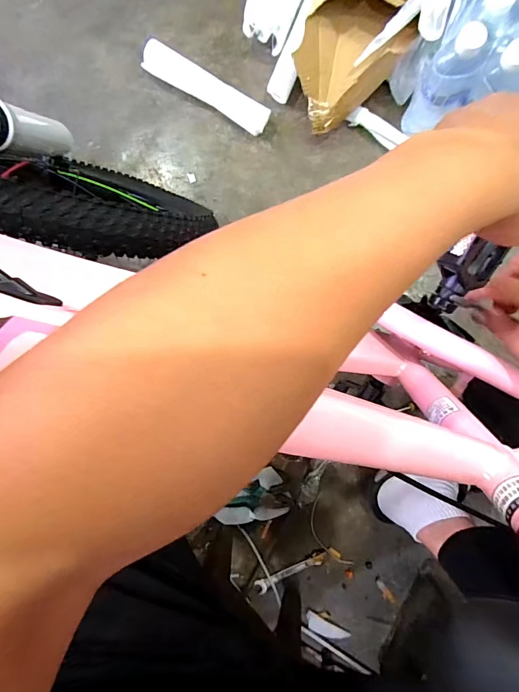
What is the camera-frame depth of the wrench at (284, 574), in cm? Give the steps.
Opposite edges: (254, 590), (325, 554)
True size across the line of sight ≈ 14.9 cm
Size in pixels = √((325 − 254)² + (590 − 554)²) = 80 px
Focal length ≈ 370 px
Distance from the camera = focal length × true size / size in pixels = 370 × 14.9 / 80 = 68.9 cm
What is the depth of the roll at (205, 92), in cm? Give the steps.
Opposite edges: (143, 50), (266, 125)
True size across the line of sight ≈ 27.1 cm
Size in pixels = √((266 − 143)² + (125 − 50)²) = 144 px
Distance from the camera = focal length × true size / size in pixels = 370 × 27.1 / 144 = 69.6 cm
